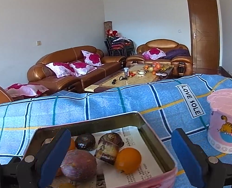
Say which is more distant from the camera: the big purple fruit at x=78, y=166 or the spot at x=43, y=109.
the spot at x=43, y=109
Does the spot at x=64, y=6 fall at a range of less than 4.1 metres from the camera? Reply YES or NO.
YES
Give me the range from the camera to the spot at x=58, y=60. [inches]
96.4 inches
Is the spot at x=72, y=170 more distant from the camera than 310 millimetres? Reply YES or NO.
NO
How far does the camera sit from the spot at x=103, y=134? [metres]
0.262 metres
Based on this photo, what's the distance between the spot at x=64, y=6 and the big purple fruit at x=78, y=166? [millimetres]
3484 millimetres
